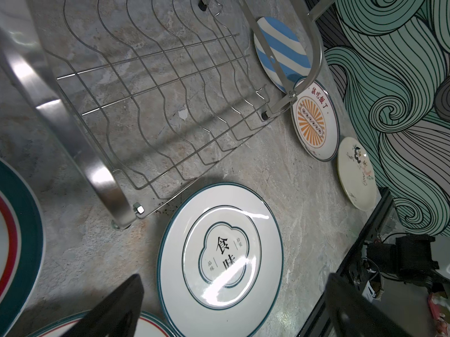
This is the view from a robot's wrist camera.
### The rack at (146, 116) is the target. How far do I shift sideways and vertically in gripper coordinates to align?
Aligning the claw with the rack at (146, 116) in the gripper frame takes 4.7 inches to the left and 1.4 inches up.

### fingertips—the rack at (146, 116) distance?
I'd put it at 9.5 inches.

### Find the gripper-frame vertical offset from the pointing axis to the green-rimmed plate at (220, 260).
The up/down offset of the green-rimmed plate at (220, 260) from the tool axis, in the gripper frame, is 5.7 inches down.

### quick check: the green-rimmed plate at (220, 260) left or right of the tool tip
The green-rimmed plate at (220, 260)? left.

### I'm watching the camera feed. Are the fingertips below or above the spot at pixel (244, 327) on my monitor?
In the photo, the fingertips are above the spot at pixel (244, 327).

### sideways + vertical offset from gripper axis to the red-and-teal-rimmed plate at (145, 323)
Move 3.6 inches to the left and 5.2 inches down.

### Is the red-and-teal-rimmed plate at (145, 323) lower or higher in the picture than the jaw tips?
In the picture, the red-and-teal-rimmed plate at (145, 323) appears lower than the jaw tips.

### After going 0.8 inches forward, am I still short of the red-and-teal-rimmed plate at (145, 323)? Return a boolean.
True

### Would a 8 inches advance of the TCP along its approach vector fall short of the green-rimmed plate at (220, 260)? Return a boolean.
False

